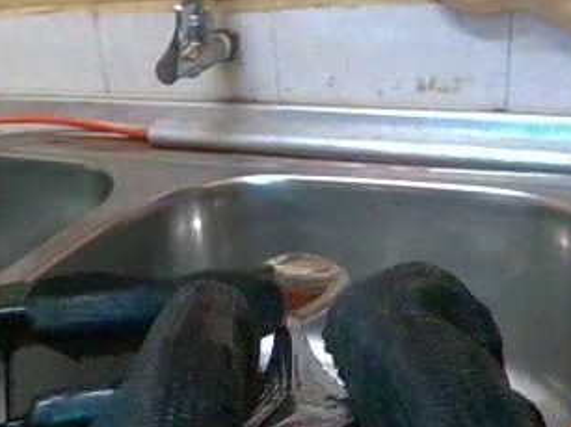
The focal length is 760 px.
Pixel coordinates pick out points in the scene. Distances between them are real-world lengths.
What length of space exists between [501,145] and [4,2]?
51.3 centimetres

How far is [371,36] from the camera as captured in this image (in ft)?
1.915

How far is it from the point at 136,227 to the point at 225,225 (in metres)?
0.069

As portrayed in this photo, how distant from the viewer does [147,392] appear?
7.2 centimetres

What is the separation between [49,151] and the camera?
0.676 metres

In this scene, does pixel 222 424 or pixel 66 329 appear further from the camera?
pixel 66 329

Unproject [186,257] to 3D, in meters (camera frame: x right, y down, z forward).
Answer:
(-0.075, 0.033, 0.557)

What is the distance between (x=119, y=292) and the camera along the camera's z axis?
0.549ft

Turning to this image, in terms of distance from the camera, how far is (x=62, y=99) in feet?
2.429

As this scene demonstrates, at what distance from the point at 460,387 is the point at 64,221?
2.091ft

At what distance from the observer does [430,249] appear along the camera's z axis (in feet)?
1.700

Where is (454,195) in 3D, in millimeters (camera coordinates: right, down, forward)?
(110, -11, 501)

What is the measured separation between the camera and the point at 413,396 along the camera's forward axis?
71 mm

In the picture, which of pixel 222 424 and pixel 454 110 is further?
pixel 454 110

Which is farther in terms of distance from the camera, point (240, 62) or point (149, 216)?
point (240, 62)

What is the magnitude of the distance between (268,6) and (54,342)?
49.2 cm

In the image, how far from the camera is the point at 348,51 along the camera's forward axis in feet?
1.956

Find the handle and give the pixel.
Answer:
[289, 388]
